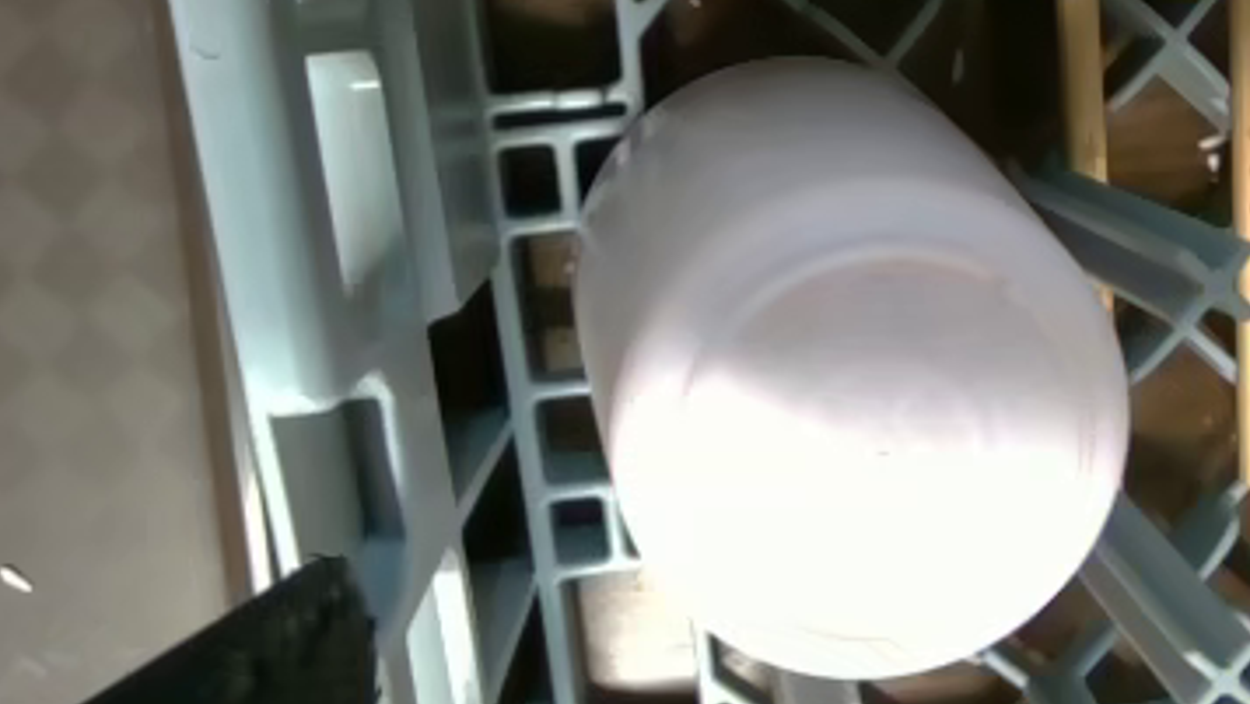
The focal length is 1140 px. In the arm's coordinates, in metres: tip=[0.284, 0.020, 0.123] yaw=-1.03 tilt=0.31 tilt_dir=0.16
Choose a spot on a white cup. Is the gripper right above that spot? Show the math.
White cup: pixel (849, 344)
Spot straight below the gripper: (766, 535)
Offset right in the image ~ 0.009 m
Offset up in the image ~ 0.020 m
Image right, in the arm's axes = (cos(yaw), sin(yaw)) = (cos(-1.03), sin(-1.03)) = (0.515, -0.857)
Image up, in the arm's axes = (-sin(yaw), cos(yaw)) = (0.857, 0.515)
Move = offset right * image right + offset up * image up = 0.009 * (0.515, -0.857) + 0.020 * (0.857, 0.515) = (0.022, 0.003) m
New position = tip + move = (0.284, 0.020) + (0.022, 0.003) = (0.306, 0.023) m
Length of the move = sqrt(0.022**2 + 0.003**2) = 0.022 m
Lined up (within 0.02 m)? 0.022 >= 0.02, so no
